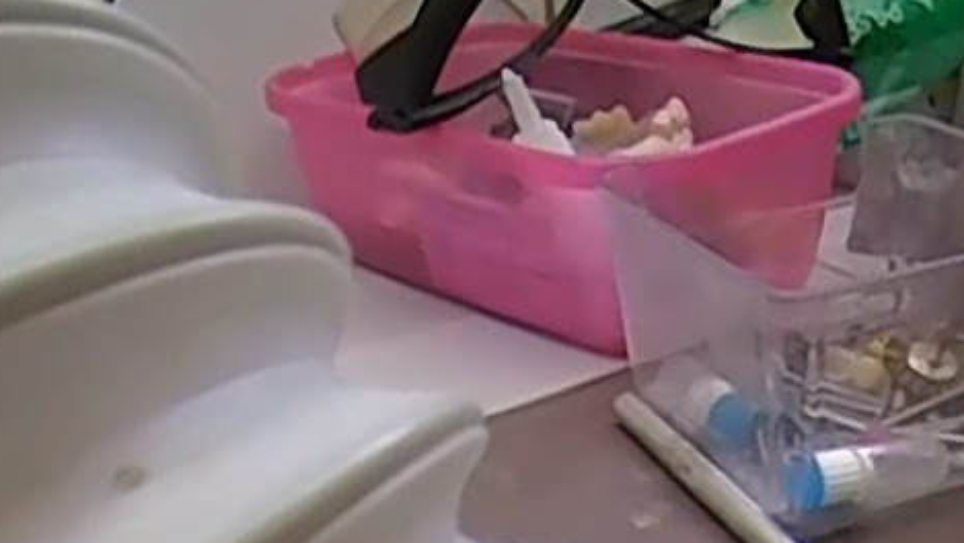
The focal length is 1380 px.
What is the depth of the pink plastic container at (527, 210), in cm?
45.7
